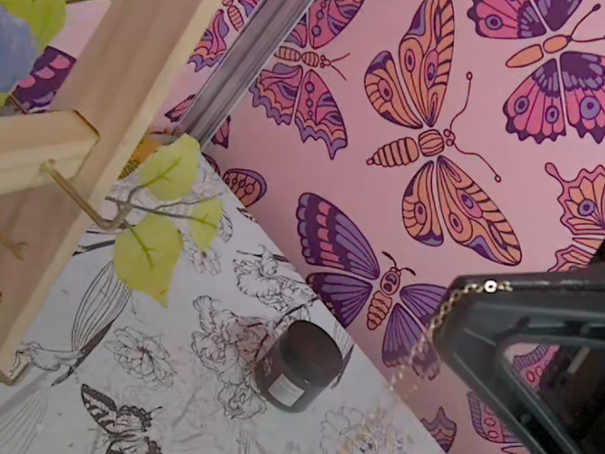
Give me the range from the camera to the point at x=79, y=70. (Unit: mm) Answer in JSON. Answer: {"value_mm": 269}
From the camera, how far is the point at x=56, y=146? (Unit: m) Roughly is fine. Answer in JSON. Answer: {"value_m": 0.26}
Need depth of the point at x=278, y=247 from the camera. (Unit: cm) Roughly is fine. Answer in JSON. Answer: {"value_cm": 91}
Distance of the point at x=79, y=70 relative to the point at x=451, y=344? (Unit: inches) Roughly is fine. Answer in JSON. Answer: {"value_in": 8}
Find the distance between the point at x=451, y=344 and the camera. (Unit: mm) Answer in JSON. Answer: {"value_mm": 135}
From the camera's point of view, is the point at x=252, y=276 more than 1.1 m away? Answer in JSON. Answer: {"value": false}
